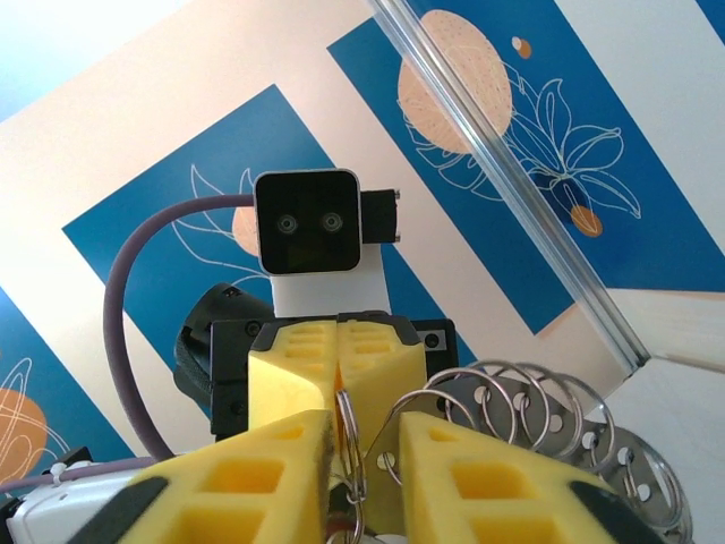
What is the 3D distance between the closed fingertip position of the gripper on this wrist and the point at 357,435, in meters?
0.003

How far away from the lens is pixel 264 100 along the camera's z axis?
0.74 m

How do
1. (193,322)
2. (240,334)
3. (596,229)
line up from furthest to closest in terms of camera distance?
(596,229) → (193,322) → (240,334)

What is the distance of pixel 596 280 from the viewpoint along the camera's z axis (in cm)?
76.9

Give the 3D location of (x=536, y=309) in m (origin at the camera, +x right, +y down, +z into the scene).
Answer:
(0.312, 0.067, 0.787)

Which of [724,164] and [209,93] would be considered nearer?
[724,164]

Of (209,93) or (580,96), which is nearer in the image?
(580,96)

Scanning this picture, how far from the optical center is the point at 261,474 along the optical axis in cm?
7.2

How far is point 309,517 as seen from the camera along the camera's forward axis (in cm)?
6.3

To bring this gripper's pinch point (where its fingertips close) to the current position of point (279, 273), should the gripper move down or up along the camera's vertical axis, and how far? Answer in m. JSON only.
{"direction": "up", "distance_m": 0.033}

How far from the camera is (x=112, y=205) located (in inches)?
27.66

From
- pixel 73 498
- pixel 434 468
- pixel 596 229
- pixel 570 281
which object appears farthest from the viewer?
pixel 570 281

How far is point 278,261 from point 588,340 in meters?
0.77

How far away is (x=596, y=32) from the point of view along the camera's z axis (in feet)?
1.56

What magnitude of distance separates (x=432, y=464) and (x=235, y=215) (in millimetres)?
703

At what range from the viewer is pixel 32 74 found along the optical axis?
691mm

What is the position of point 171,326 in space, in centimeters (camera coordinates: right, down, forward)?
(-30.2, 8.8, 71.0)

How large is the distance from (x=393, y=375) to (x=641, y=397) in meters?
0.72

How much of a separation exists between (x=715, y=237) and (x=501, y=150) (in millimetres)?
343

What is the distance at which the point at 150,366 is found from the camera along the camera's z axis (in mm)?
704

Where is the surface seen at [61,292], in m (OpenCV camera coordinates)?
(-0.467, 0.033, 0.690)

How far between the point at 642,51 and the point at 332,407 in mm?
517

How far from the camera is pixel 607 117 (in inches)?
20.96

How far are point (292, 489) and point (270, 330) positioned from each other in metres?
0.10

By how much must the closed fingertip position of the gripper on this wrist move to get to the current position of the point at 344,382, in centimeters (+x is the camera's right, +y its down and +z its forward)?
(-0.5, -0.8, 1.0)

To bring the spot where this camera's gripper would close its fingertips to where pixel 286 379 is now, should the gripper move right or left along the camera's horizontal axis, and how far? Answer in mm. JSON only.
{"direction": "left", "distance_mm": 20}

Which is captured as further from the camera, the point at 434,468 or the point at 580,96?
the point at 580,96
